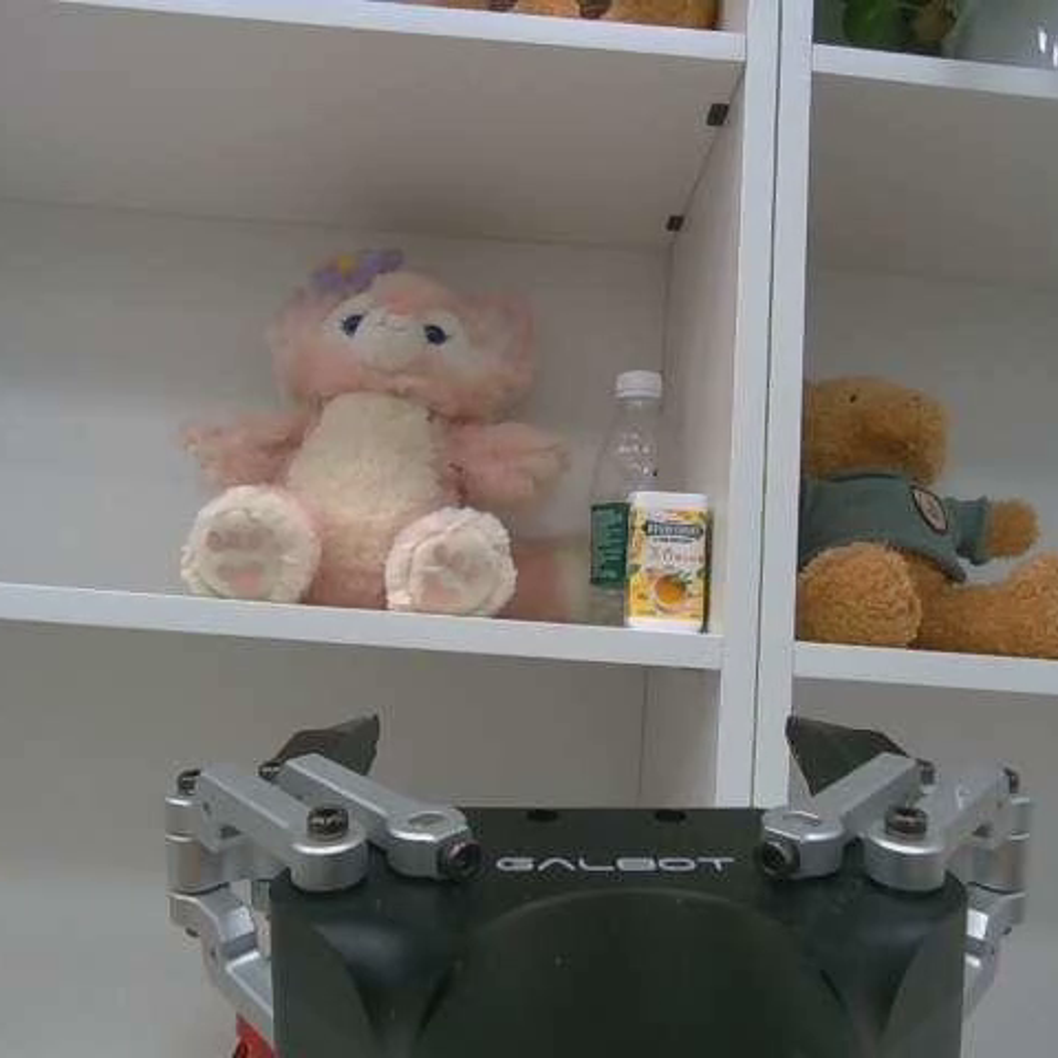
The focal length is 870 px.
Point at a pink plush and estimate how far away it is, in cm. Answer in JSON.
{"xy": [360, 497], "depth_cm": 53.7}
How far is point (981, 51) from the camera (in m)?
0.59
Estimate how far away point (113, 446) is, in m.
0.68
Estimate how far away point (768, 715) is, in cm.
44.3
